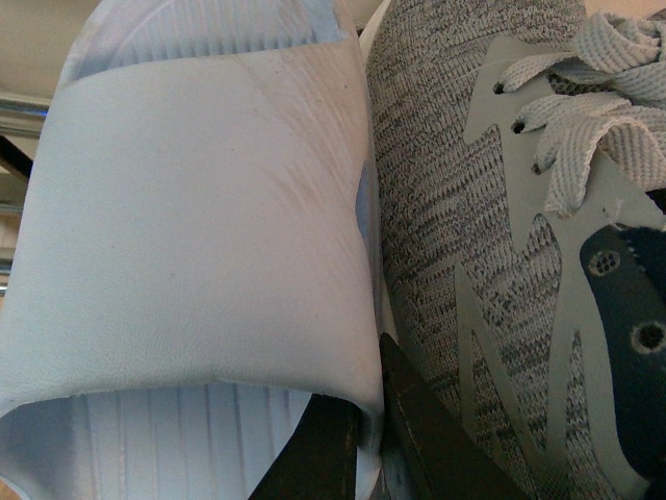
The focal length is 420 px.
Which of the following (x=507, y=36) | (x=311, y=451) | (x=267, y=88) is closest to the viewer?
(x=311, y=451)

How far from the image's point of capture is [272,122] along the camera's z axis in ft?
0.273

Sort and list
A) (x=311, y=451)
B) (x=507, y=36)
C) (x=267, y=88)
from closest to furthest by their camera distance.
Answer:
1. (x=311, y=451)
2. (x=267, y=88)
3. (x=507, y=36)

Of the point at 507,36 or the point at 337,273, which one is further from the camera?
the point at 507,36

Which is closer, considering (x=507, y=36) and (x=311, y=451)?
(x=311, y=451)

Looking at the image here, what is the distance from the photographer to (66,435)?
0.094m

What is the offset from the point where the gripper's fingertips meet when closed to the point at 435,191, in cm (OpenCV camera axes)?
(2.0, -4.0, 1.1)

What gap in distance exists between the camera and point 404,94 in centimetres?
13.1

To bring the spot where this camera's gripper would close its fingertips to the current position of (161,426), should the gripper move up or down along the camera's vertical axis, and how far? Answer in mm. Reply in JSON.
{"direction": "down", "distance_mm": 21}

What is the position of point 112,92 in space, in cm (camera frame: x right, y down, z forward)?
(-4.6, -3.4, 8.5)

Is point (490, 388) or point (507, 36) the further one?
point (507, 36)

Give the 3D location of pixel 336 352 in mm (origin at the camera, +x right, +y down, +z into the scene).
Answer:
(1, 17, 71)

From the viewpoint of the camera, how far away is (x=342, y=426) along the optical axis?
0.066 m

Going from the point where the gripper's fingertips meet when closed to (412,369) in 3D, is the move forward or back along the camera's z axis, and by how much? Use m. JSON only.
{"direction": "back", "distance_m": 0.021}

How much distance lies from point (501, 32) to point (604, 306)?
91 millimetres

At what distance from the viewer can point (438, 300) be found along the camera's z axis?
102mm

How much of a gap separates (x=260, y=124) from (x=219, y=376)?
1.91 inches

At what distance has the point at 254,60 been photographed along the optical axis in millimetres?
89

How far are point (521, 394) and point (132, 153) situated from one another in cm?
8.8

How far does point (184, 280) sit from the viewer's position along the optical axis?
0.069 metres

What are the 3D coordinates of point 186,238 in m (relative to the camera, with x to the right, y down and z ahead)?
(-0.026, -0.003, 0.072)

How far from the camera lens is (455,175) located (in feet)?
0.355

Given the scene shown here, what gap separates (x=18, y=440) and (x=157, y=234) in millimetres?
54

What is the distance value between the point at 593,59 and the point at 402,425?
88mm

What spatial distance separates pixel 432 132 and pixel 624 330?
73mm

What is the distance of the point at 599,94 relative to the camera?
0.093 m

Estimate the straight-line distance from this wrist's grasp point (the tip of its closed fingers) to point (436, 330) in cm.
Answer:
1.8
